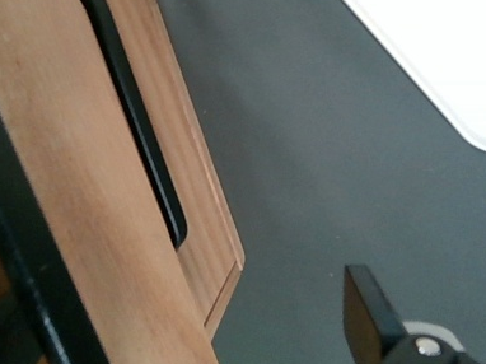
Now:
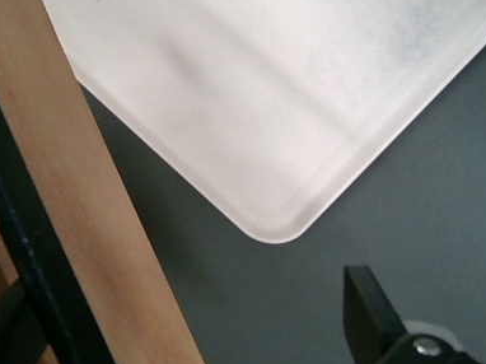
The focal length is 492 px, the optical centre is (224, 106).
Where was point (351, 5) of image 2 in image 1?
out of view
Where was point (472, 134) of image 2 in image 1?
out of view
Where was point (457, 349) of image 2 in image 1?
on the gripper
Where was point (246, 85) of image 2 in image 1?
out of view
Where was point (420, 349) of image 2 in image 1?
on the gripper
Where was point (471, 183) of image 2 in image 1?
out of view
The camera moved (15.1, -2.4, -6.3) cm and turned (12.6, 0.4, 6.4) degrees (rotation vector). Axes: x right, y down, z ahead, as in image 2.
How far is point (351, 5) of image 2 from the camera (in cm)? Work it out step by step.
Same point in image 1: out of view, so can't triangulate
Depth by eye ≈ 34.7 cm
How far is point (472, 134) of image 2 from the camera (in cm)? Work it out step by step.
Same point in image 1: out of view, so can't triangulate
Depth by eye ≈ 33.9 cm
